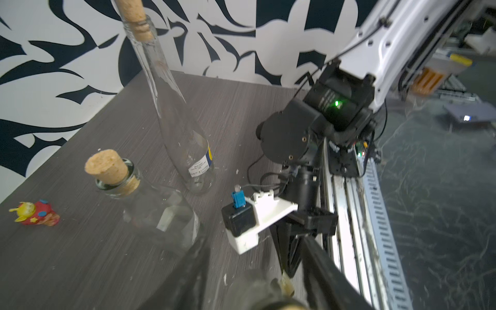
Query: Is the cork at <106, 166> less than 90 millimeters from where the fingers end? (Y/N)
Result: N
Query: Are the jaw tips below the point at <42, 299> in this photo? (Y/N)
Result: N
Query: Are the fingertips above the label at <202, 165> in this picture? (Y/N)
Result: N
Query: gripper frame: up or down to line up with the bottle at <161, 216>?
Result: down
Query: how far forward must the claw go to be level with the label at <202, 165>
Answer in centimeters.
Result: approximately 21.9 centimeters
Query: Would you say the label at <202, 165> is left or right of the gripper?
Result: left
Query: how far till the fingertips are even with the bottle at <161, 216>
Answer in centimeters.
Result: approximately 7.6 centimeters
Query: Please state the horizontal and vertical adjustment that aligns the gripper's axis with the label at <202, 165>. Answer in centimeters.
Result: 9.6 centimeters left, then 8.7 centimeters down
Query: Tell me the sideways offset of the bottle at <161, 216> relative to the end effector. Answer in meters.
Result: 0.101 meters left
